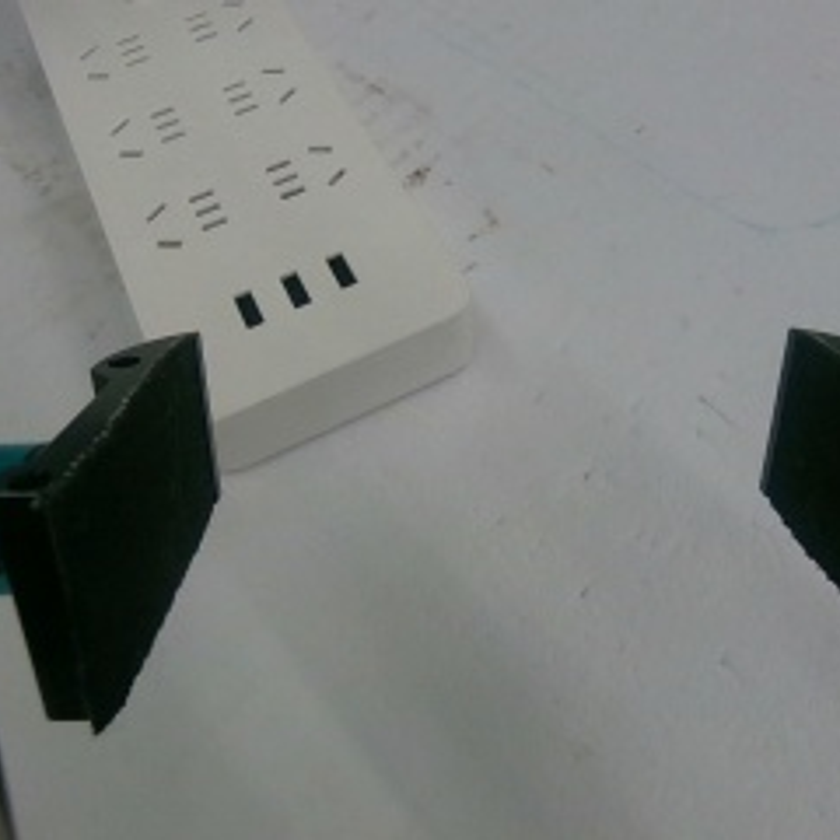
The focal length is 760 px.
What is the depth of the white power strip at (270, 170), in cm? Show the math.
True size ≈ 8.4 cm
Endpoints: (111, 244), (363, 129)
Size in the image = √((363 − 111)² + (244 − 129)²) = 277 px
Depth = focal length × true size ÷ size in the image = 760 × 8.4 ÷ 277 = 23.0 cm
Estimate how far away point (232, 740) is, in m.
0.185
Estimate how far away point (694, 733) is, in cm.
18.1
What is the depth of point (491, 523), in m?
0.208
